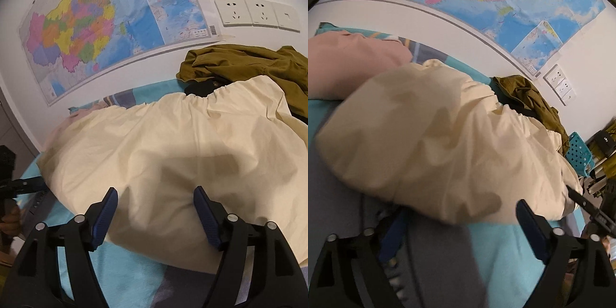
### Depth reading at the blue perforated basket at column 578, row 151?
The blue perforated basket at column 578, row 151 sits about 741 mm away.

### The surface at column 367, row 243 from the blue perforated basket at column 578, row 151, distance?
Just about 1069 mm.

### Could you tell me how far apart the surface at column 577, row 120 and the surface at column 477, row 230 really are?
About 926 mm, straight-line.

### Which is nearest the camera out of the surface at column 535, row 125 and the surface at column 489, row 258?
Pretty sure it's the surface at column 489, row 258.

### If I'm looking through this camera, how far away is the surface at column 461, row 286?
88 mm, roughly.

